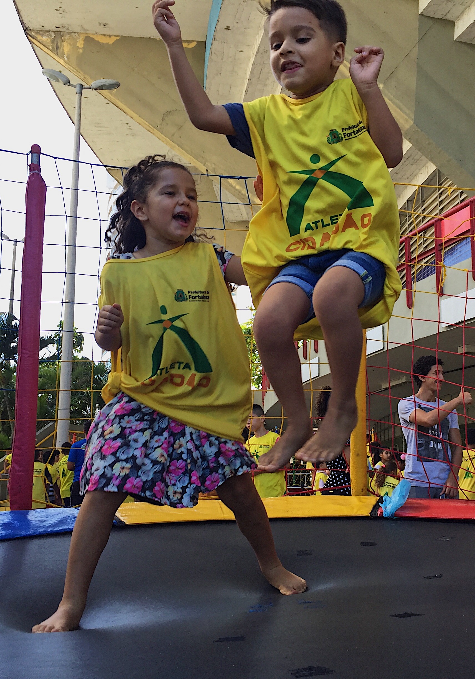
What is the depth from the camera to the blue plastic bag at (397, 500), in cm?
271.1
